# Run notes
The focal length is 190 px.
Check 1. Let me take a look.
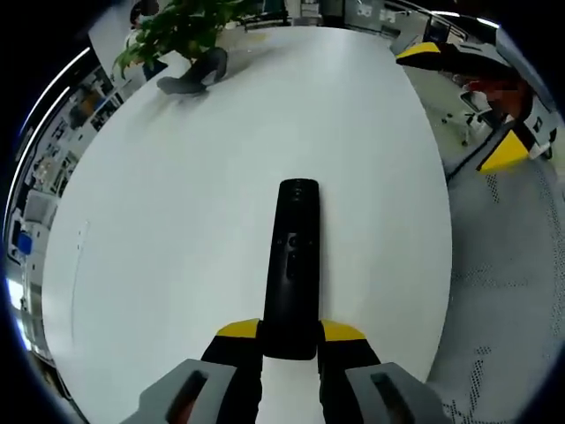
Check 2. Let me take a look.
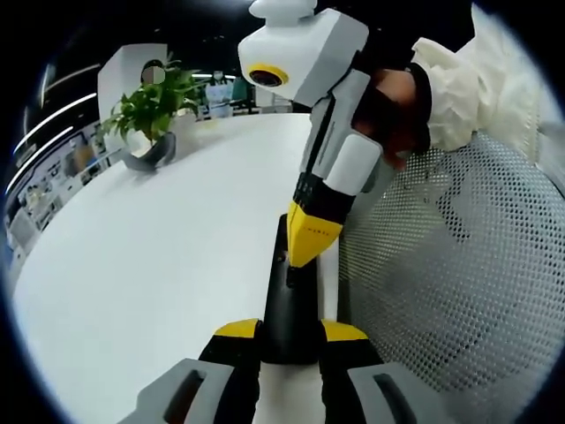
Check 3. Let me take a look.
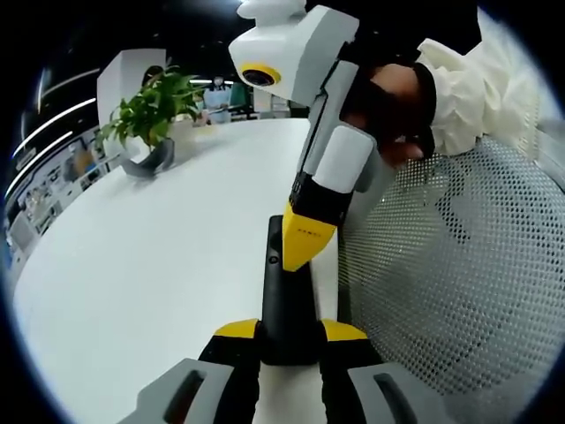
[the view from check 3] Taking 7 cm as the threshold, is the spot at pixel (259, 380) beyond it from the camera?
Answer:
Yes.
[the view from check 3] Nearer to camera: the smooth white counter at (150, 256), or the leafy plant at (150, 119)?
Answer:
Comparing the smooth white counter at (150, 256) and the leafy plant at (150, 119), the smaller distance from the camera belongs to the smooth white counter.
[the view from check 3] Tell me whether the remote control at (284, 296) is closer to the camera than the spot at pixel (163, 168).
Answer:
Yes.
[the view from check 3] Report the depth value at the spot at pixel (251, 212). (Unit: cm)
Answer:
The range from the camera to the spot at pixel (251, 212) is 24.1 cm.
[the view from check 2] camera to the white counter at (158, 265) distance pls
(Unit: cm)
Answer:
In camera coordinates, the white counter at (158, 265) has a depth of 16.1 cm.
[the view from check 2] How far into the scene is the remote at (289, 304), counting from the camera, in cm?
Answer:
Along the camera's viewing axis, the remote at (289, 304) is 11.9 cm out.
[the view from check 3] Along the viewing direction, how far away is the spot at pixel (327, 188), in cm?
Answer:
Along the camera's viewing axis, the spot at pixel (327, 188) is 7.9 cm out.
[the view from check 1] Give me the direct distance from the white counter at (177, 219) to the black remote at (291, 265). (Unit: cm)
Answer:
The direct distance between the white counter at (177, 219) and the black remote at (291, 265) works out to 14.8 cm.
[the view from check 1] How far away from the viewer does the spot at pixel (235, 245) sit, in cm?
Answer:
The z-distance from the camera to the spot at pixel (235, 245) is 16.9 cm.
